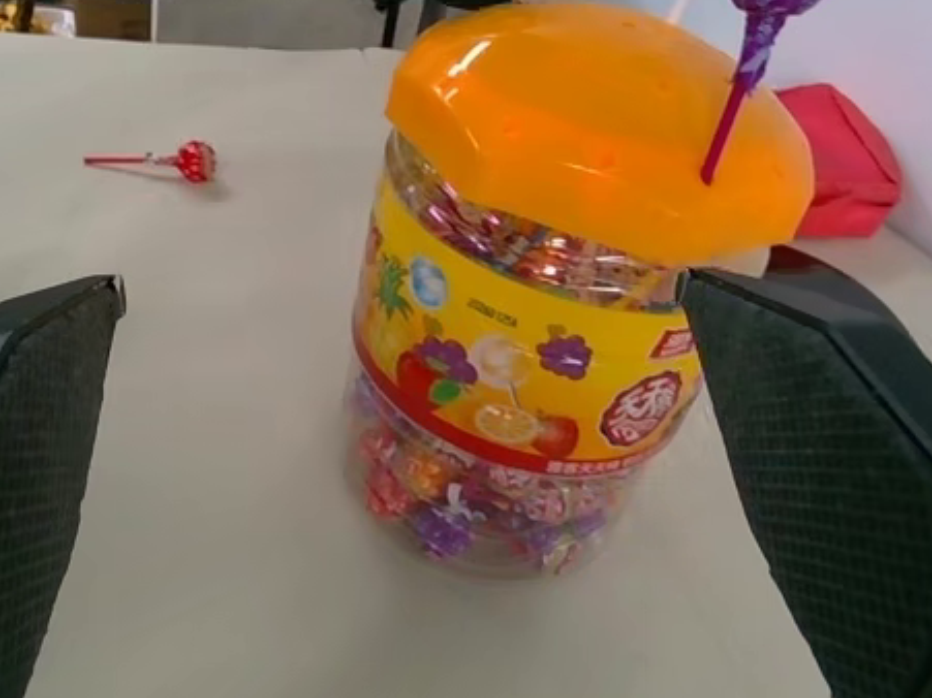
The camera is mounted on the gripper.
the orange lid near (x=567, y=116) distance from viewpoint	24.2 cm
